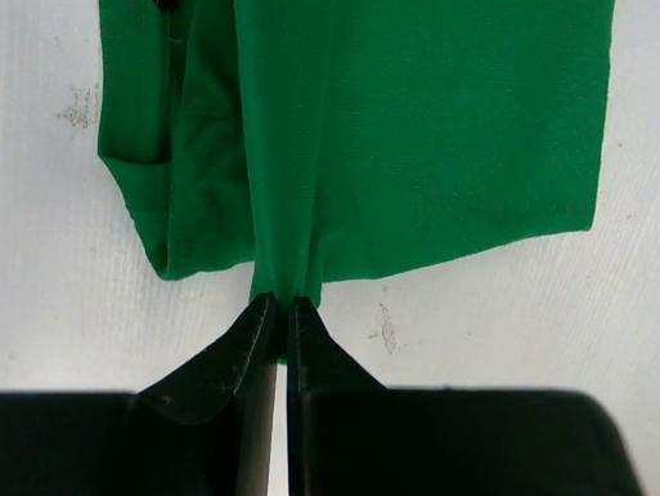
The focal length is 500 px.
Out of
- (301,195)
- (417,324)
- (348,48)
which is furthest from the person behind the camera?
(417,324)

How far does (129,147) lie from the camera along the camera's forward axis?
193mm

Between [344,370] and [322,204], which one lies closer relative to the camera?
[344,370]

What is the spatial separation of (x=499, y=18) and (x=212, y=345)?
0.18 metres

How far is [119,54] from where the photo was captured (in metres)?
0.18

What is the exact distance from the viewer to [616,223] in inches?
10.54

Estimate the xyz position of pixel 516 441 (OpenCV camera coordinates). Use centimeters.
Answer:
(1.2, 1.2, 3.3)

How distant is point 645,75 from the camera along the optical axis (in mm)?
244

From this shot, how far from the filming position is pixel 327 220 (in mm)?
206

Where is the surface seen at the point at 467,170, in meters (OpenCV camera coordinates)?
(0.059, -0.033, 0.220)

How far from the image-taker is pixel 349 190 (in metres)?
0.21

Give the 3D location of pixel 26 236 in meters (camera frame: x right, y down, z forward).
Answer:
(-0.126, -0.005, 0.200)

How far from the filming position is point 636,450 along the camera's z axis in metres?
0.33

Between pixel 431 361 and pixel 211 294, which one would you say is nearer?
pixel 211 294

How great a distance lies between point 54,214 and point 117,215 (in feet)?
0.08

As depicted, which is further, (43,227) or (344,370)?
(43,227)

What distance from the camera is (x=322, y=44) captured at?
172 mm

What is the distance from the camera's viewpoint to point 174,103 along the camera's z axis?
0.19 m

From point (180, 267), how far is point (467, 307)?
5.73 inches

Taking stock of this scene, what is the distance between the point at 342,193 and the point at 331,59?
52mm

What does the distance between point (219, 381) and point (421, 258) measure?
0.523ft

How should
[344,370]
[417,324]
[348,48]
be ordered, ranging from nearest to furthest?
[344,370]
[348,48]
[417,324]

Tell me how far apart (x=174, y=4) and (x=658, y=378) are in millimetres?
331
